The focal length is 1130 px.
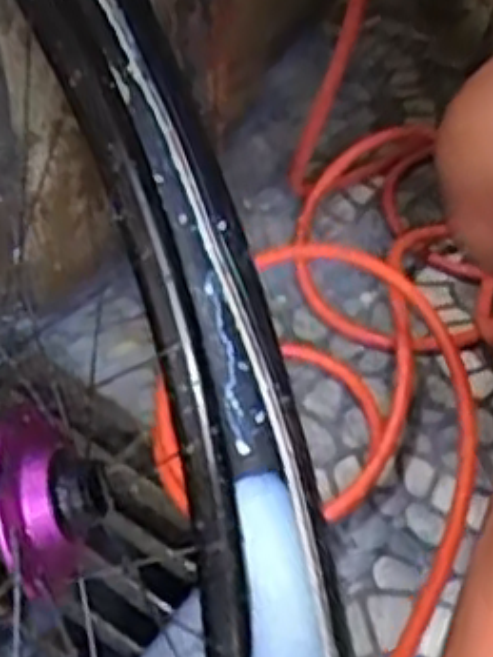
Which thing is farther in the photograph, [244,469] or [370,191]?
[370,191]

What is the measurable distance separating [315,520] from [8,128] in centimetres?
30.6

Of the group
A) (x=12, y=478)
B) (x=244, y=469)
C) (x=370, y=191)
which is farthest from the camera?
(x=370, y=191)

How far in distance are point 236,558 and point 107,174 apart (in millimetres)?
236

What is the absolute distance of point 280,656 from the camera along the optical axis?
0.641 metres

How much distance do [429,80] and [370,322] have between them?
0.302 meters

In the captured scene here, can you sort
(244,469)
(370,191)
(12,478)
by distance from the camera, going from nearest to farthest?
(12,478), (244,469), (370,191)

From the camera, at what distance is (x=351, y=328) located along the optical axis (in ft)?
2.768

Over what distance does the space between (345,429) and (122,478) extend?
6.19 inches

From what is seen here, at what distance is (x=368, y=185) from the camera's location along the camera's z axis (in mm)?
944

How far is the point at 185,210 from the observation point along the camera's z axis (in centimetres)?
71.5

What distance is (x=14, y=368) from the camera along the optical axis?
824 mm

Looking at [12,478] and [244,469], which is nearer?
[12,478]

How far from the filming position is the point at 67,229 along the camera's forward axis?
825mm

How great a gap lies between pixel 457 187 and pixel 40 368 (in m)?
0.380

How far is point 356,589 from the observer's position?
723 mm

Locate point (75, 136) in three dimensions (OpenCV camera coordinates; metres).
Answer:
(-0.119, -0.134, 0.781)

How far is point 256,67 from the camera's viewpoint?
1.026 meters

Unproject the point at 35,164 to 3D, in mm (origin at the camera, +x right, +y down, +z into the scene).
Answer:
(-142, -110, 756)

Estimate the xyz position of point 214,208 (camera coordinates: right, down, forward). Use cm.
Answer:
(-2.0, -7.3, 68.2)

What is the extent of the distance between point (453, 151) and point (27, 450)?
0.925 ft

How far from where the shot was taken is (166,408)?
705 millimetres
